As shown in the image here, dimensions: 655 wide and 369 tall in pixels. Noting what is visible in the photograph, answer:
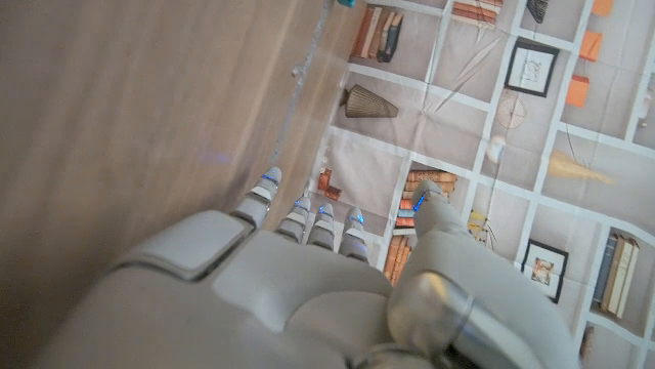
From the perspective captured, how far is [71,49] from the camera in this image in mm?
67

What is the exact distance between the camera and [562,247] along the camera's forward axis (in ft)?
1.668

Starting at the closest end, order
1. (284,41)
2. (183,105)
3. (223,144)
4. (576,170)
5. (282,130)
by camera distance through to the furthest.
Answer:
(183,105)
(223,144)
(284,41)
(282,130)
(576,170)

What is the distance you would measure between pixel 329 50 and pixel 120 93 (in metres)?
0.321

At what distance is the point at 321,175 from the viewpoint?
0.524m

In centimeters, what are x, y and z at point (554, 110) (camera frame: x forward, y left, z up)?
(51.4, -50.3, 17.2)

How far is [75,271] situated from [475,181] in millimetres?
605

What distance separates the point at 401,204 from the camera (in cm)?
51.9

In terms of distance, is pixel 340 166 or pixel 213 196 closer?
pixel 213 196

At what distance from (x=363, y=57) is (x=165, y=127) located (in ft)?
1.742

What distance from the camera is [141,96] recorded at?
0.091 m

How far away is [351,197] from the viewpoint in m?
0.521

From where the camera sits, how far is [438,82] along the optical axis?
526 millimetres

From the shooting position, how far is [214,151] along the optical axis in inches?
5.93

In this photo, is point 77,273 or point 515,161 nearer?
point 77,273

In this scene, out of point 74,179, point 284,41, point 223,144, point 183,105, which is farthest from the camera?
point 284,41

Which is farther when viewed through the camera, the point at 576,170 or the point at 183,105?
the point at 576,170

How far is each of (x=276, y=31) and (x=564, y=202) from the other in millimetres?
669

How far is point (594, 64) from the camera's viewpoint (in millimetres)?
513

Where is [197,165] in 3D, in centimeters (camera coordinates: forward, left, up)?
(13.8, 8.2, 1.5)

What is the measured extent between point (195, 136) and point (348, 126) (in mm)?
432

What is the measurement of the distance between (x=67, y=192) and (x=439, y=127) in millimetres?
575

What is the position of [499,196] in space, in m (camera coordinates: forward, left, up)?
(0.513, -0.380, -0.008)
